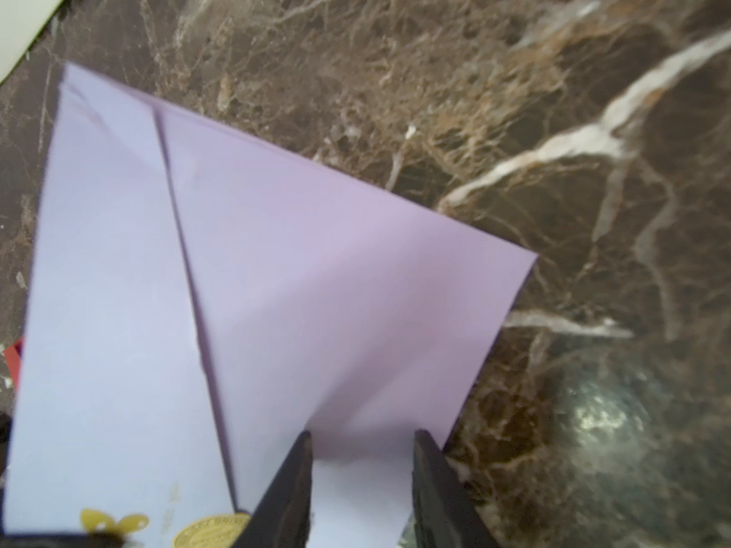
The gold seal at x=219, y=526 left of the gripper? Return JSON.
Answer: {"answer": true}
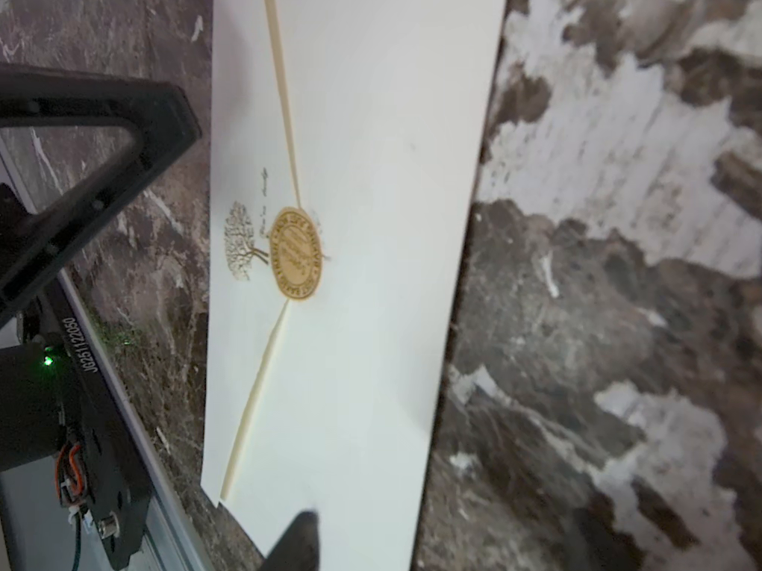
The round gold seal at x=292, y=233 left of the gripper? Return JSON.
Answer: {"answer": true}
